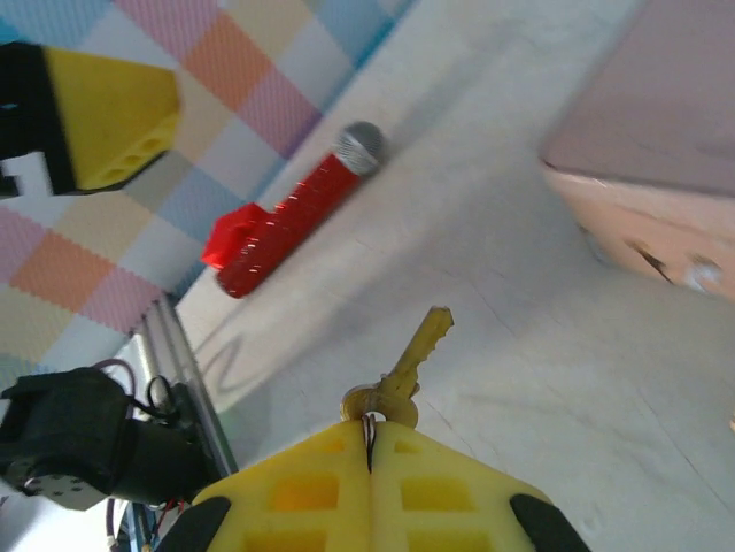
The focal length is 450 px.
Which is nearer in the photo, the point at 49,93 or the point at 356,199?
the point at 49,93

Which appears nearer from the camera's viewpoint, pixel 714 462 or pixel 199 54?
pixel 714 462

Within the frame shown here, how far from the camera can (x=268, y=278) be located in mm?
488

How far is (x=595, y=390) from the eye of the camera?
0.231 metres

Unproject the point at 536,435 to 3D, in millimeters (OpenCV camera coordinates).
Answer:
(93, 84, 239)

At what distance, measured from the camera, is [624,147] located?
19.1 cm

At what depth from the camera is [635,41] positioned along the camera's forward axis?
21.5 centimetres

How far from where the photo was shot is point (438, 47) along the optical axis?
506 millimetres

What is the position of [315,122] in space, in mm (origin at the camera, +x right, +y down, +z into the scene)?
(-70, -231, 673)

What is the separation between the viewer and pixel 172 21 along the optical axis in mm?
534

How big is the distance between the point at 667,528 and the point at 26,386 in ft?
1.302

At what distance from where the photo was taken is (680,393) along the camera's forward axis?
0.207 meters

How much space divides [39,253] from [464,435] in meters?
0.561

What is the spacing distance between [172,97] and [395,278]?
0.744 feet

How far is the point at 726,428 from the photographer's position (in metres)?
0.191

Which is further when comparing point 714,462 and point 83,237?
point 83,237

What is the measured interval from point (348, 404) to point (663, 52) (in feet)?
0.716

